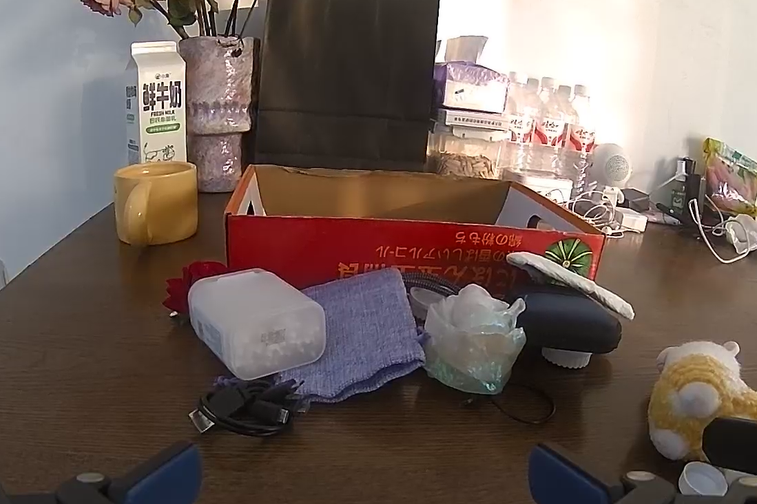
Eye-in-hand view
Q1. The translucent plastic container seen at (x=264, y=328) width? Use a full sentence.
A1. The real width of the translucent plastic container seen at (x=264, y=328) is roughly 8.1 cm.

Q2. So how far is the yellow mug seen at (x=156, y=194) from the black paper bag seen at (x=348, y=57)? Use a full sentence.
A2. Measured in 3D, the distance from the yellow mug seen at (x=156, y=194) to the black paper bag seen at (x=348, y=57) is 37.1 cm.

